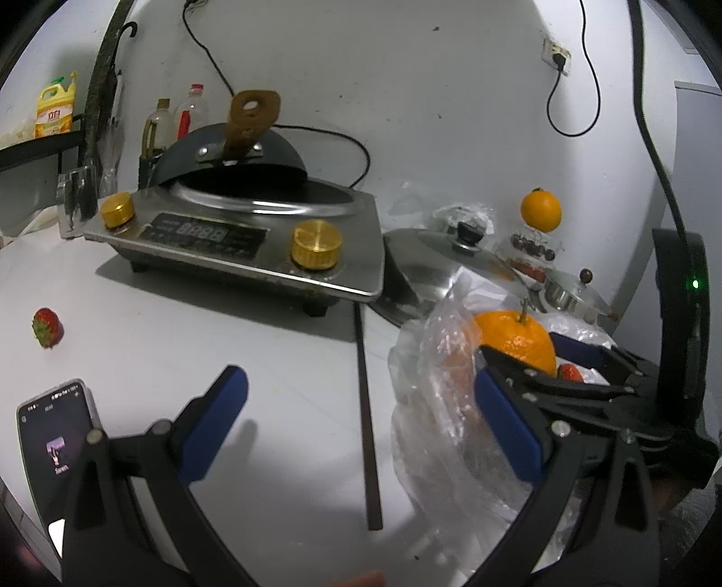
<question>Out of the spot at (337,332) and the spot at (307,134), which one is the farther away?</question>
<answer>That's the spot at (307,134).</answer>
<question>how about the spot at (530,349), is it farther than 12 in from the camera</question>
<answer>no</answer>
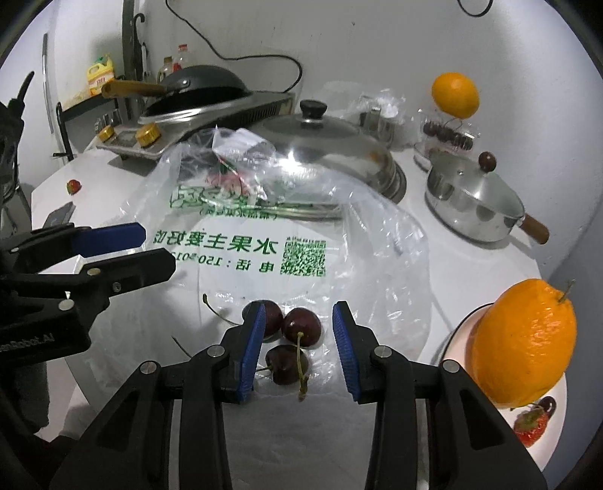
<question>Out of the spot at (317,232) and the spot at (231,368), which one is the farther away?</question>
<answer>That's the spot at (317,232).</answer>
<question>how about the spot at (254,195), is it farther than 22 in from the camera</question>
<answer>no</answer>
